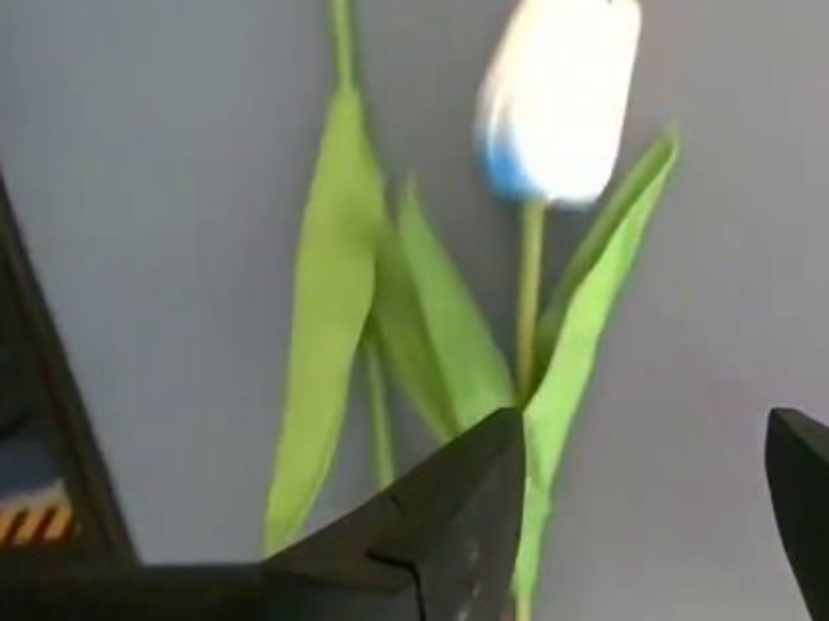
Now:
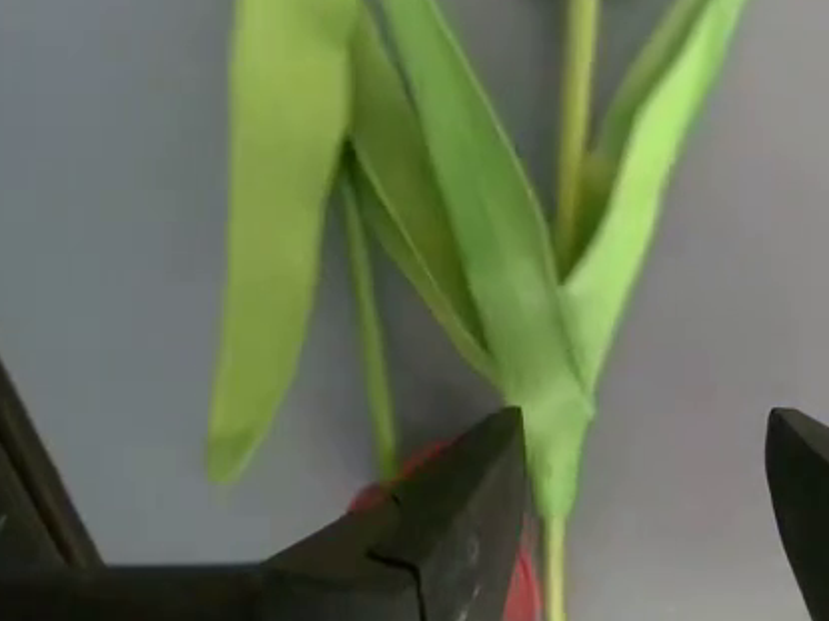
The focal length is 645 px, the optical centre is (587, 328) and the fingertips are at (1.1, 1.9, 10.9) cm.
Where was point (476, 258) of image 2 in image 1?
[461, 403]
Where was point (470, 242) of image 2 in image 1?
[457, 392]
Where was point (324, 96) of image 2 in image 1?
[357, 288]
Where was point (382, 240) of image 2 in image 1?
[396, 383]
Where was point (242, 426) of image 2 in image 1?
[290, 509]
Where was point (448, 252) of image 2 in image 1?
[441, 394]
